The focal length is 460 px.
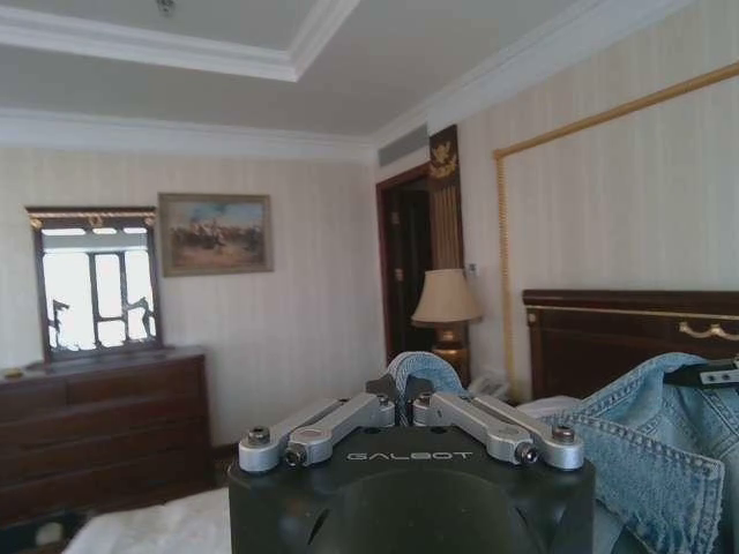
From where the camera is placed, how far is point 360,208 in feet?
13.216

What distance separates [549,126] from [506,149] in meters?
0.299

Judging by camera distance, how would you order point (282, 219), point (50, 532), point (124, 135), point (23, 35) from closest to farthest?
point (23, 35)
point (50, 532)
point (124, 135)
point (282, 219)

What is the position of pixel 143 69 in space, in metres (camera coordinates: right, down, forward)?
(-1.221, -1.144, 2.423)

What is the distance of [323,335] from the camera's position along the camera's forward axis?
386.3cm

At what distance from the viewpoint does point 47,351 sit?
2926 mm

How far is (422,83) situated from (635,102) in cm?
136.4

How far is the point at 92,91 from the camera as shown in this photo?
2.658m

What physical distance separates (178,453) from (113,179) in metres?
1.913

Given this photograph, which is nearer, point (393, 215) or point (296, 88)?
point (296, 88)

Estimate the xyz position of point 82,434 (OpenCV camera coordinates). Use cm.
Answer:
(-168.6, 88.9, 263.5)

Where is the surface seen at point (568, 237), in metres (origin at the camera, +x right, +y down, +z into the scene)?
(0.983, -0.226, 2.257)

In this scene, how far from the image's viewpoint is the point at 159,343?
3.239 m

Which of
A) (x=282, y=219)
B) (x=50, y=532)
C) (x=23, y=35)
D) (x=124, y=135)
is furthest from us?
(x=282, y=219)

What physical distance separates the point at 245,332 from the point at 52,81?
2006 millimetres

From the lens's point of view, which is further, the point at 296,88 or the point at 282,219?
the point at 282,219

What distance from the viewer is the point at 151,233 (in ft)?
10.569

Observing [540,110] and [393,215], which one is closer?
[540,110]

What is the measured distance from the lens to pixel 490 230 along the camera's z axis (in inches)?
109.41

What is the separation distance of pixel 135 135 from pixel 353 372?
2.505 meters

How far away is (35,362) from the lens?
289.4 cm

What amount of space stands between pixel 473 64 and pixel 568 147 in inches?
32.59

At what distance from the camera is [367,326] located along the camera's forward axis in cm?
405.1
